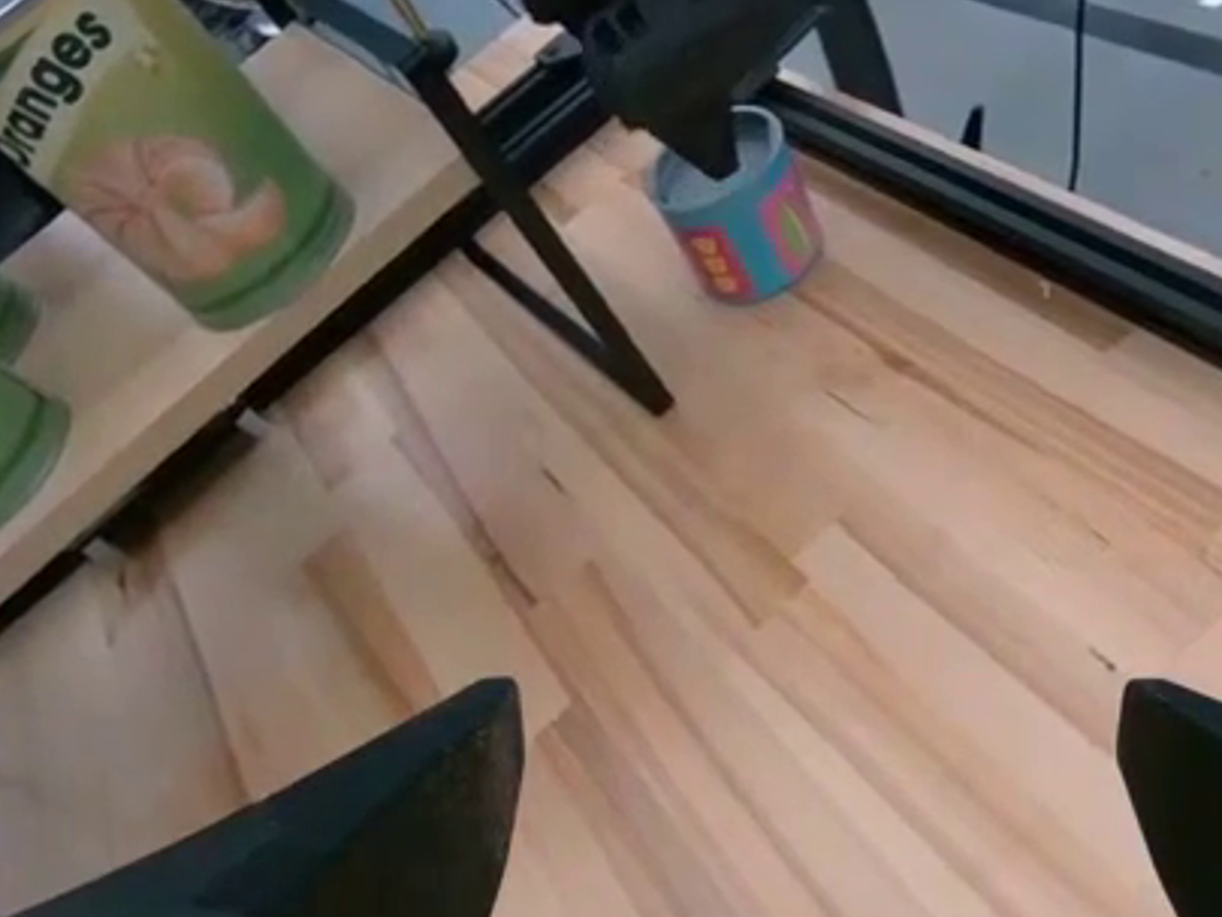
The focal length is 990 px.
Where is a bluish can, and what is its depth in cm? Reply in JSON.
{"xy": [740, 221], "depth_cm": 41.8}
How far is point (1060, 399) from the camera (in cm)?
36.4
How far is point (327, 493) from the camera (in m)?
0.500
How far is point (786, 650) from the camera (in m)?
0.352
